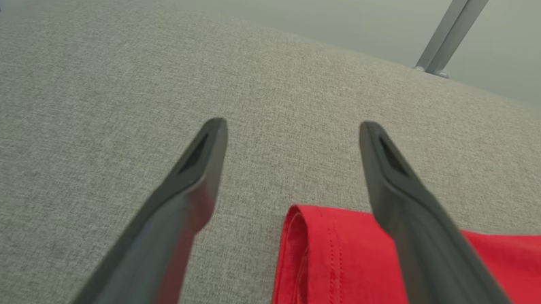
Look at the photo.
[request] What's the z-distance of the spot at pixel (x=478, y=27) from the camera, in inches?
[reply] 25.0 inches
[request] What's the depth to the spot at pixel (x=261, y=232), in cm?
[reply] 19.0 centimetres
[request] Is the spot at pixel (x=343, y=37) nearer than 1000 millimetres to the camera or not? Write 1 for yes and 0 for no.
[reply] 1
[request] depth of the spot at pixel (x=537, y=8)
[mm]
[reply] 592 millimetres
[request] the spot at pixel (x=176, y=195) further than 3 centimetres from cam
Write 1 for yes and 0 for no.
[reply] 1
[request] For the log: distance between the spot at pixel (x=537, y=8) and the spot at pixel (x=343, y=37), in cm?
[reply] 38.1 centimetres
